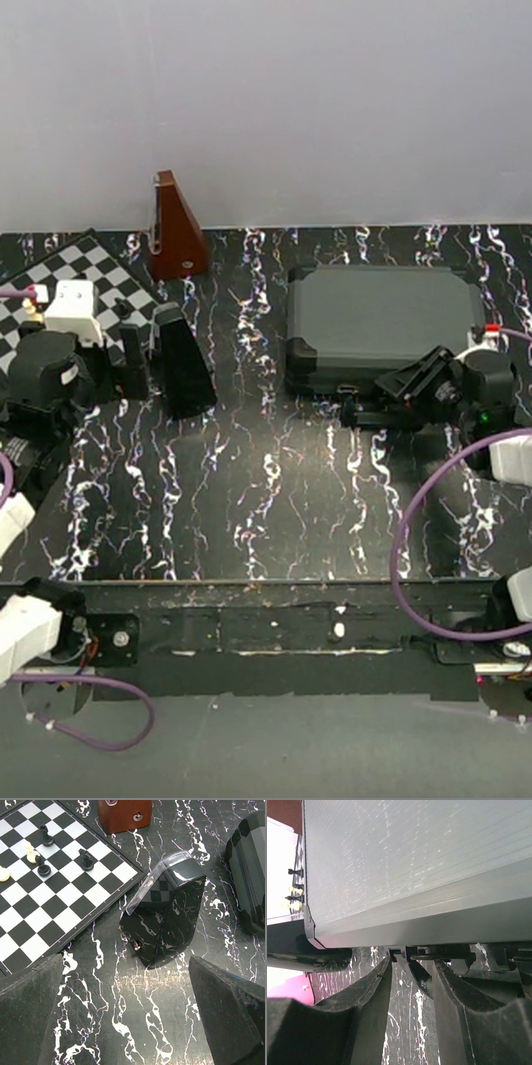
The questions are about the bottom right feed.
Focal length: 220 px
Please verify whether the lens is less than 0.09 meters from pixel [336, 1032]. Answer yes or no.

Yes

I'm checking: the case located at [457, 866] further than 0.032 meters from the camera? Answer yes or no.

Yes

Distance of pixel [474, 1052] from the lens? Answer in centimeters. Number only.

5.6

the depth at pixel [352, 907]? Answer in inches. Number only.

5.7

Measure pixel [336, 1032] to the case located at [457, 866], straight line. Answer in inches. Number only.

2.4

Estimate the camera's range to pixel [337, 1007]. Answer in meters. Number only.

0.067

